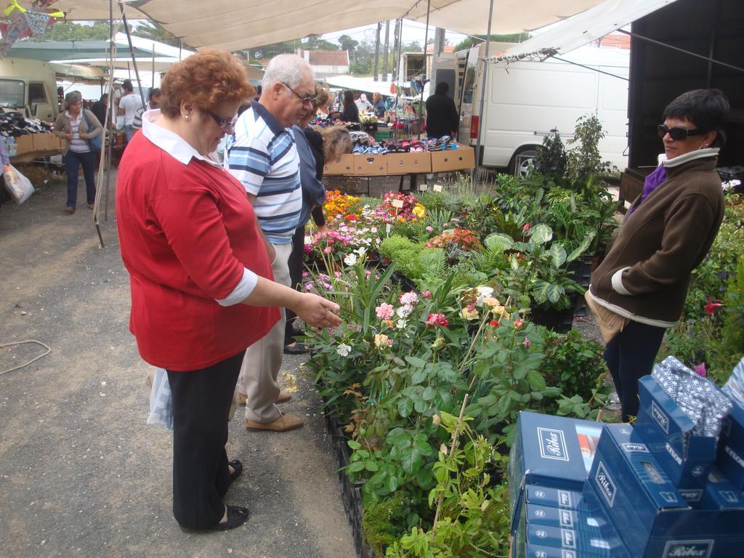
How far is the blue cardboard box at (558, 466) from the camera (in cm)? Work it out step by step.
Opposite edges: (517, 418), (517, 520)
Actual span ≈ 26.1 cm
Span in pixels = 520 − 418 = 102 px
Focal length ≈ 580 px
Distance from the camera = focal length × actual span ÷ span in pixels = 580 × 26.1 ÷ 102 = 148.4 cm
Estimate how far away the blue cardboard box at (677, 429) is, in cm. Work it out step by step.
Opposite edges: (638, 393), (713, 465)
Actual span ≈ 18.4 cm
Span in pixels = √((713 − 638)² + (465 − 393)²) = 104 px
Distance from the camera = focal length × actual span ÷ span in pixels = 580 × 18.4 ÷ 104 = 102.6 cm
